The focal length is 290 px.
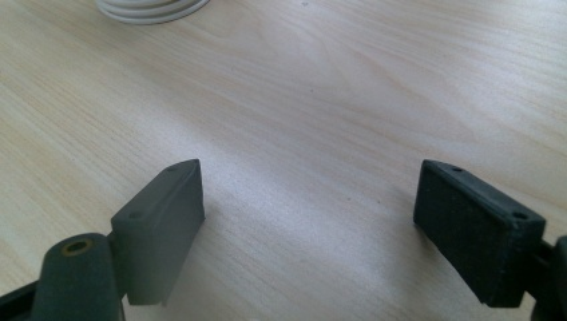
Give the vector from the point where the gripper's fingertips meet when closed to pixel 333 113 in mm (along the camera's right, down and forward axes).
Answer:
(13, -27, 15)

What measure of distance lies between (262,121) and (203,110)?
27mm

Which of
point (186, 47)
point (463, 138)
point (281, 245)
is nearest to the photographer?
point (281, 245)

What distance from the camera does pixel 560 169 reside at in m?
0.113

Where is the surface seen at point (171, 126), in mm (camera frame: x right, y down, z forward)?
(-48, -15, 125)

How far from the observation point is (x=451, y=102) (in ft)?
0.424

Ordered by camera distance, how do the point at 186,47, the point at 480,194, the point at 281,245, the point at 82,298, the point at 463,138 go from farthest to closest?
1. the point at 186,47
2. the point at 463,138
3. the point at 281,245
4. the point at 480,194
5. the point at 82,298

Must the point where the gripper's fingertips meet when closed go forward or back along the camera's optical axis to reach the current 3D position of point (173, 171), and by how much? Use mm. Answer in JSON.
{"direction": "back", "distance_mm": 30}

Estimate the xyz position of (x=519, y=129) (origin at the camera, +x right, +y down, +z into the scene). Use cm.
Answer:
(10.0, -1.3, 12.2)

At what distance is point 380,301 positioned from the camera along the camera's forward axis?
0.091 metres

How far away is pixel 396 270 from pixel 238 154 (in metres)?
0.071

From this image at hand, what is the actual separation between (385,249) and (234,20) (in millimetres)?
137

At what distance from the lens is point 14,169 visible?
11.6 centimetres

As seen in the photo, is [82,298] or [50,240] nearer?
[82,298]

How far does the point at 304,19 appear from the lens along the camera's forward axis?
15.8 cm

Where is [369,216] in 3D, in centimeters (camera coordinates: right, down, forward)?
(3.1, 2.0, 10.4)

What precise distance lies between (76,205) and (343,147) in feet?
0.342

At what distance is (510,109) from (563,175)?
34 millimetres

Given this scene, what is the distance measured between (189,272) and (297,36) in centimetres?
12.2

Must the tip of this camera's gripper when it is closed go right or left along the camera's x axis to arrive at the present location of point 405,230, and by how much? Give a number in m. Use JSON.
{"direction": "right", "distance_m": 0.034}

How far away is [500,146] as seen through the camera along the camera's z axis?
0.118 m

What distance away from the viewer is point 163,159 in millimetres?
117

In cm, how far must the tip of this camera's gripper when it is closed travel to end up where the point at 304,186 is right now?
0.4

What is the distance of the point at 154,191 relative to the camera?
0.072 meters

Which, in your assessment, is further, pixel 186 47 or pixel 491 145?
pixel 186 47

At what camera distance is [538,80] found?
0.442ft

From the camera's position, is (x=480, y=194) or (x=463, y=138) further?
(x=463, y=138)
